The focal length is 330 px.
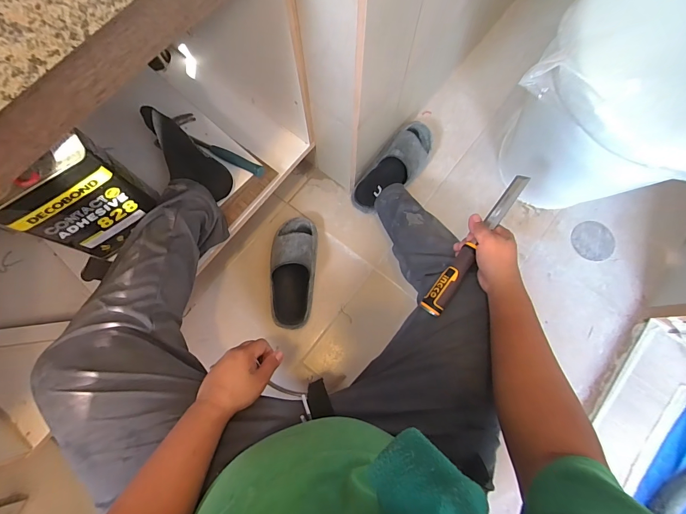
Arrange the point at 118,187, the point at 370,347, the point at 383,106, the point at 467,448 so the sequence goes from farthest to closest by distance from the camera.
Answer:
the point at 370,347 → the point at 383,106 → the point at 118,187 → the point at 467,448

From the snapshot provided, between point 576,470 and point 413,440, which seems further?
point 576,470

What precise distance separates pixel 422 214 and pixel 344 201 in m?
0.263

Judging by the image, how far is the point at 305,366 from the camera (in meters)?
0.810

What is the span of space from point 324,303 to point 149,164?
53.3cm

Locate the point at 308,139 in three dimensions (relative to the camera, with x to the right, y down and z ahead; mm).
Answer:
(-84, -283, 790)

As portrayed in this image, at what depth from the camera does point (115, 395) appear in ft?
1.436

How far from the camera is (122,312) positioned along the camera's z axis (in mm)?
503

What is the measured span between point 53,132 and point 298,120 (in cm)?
53.8

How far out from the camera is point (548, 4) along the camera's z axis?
1005 mm

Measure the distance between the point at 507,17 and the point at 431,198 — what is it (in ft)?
2.223

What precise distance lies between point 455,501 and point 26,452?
33.50 inches

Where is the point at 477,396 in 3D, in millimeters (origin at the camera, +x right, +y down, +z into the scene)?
(191, 198, 469)

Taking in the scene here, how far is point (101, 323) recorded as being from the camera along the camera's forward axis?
486 mm

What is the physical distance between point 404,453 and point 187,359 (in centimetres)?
47.0

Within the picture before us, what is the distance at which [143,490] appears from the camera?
0.357m

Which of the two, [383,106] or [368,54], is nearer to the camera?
[368,54]

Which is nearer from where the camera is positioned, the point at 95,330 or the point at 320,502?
the point at 320,502

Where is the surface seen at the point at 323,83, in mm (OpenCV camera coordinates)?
(-34, -312, 591)

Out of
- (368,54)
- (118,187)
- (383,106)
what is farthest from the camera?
(383,106)

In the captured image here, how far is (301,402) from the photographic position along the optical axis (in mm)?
490

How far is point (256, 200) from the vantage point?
757 mm

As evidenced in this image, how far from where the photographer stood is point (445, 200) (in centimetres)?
91.7
